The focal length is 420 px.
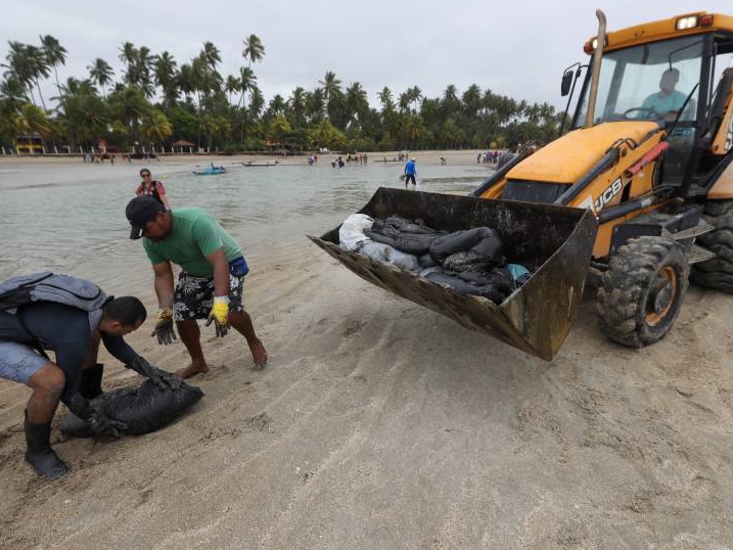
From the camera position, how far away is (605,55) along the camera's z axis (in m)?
4.43

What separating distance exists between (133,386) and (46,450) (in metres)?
0.67

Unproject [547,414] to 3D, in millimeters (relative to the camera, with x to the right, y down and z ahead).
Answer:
(1199, 923, 2738)

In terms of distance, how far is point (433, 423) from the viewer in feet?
8.89

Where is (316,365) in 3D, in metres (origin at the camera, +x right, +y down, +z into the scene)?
(-0.42, 0.75, 3.49)

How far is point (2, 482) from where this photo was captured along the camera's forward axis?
242 cm

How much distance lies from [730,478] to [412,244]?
2.51 m

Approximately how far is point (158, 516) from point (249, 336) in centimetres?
151

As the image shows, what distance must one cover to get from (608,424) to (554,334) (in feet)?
2.22

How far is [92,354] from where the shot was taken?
9.57 feet

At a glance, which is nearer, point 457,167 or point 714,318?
point 714,318

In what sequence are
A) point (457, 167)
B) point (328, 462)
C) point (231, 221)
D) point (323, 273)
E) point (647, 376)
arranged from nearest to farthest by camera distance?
1. point (328, 462)
2. point (647, 376)
3. point (323, 273)
4. point (231, 221)
5. point (457, 167)

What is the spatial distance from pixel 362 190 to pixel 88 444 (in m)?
16.8

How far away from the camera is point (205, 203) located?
14.7 metres

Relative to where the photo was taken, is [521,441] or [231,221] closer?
[521,441]

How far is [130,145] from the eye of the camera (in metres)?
59.0

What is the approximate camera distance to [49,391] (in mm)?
2365

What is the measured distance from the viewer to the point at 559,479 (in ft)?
7.29

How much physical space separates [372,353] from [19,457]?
2441 millimetres

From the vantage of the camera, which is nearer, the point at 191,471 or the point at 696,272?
the point at 191,471

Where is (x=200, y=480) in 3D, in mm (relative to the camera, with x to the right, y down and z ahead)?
(-909, 1132, 2315)

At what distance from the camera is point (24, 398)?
324cm

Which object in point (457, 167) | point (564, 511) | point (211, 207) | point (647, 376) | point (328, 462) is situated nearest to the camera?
point (564, 511)
